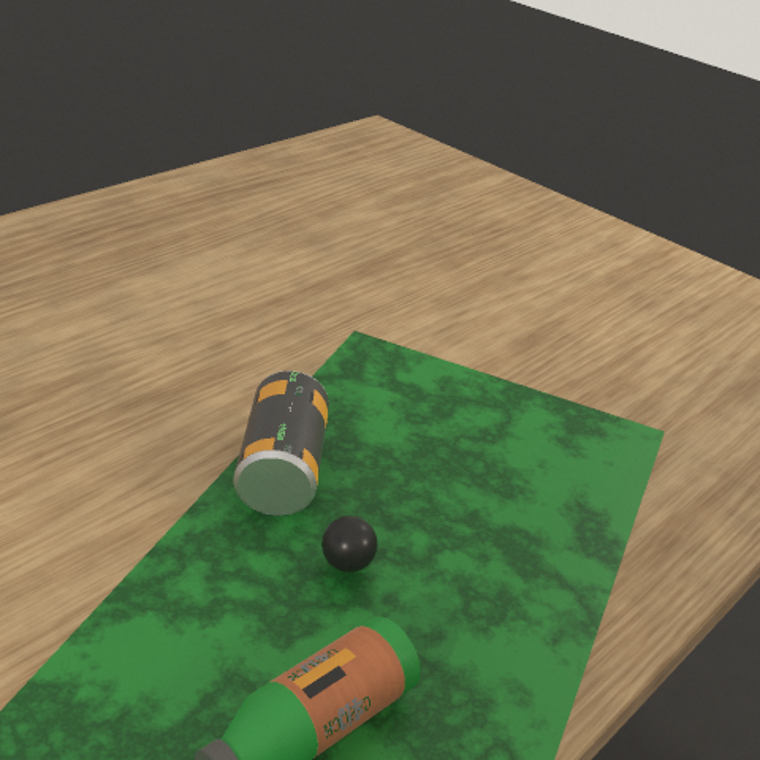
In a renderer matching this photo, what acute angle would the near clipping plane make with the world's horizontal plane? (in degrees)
57 degrees.

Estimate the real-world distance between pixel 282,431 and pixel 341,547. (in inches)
4.3 in.

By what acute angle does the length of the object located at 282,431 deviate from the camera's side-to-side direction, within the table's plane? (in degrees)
87 degrees.

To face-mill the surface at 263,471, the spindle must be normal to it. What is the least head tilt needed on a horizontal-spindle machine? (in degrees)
0 degrees.

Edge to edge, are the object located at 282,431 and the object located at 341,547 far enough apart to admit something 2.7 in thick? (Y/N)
N.

